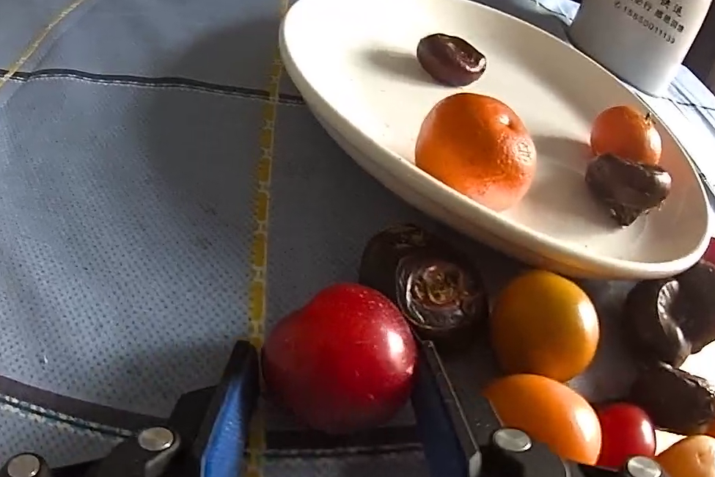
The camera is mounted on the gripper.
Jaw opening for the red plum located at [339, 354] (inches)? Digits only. 1.4
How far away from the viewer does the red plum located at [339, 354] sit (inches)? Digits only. 3.9
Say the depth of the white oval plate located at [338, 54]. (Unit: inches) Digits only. 9.2
